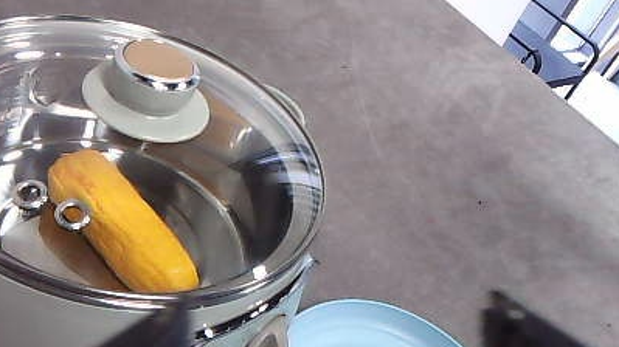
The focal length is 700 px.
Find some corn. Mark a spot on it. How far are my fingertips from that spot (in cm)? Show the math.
Where the fingertips would meet: pixel (338, 316), depth ≈ 13.3 cm
Corn: pixel (132, 239), depth ≈ 42.7 cm
Ahead = object depth − fingertip depth = 42.7 − 13.3 = 29.4 cm
Right of the fingertips ≈ -12.5 cm
Down from the fingertips ≈ 1.3 cm
Straight-line distance = √(ahead² + right² + down²) = √(29.4² + (-12.5)² + 1.3²) = 32.0 cm
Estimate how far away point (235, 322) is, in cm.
36.9
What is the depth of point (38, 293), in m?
0.322
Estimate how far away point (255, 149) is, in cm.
50.0
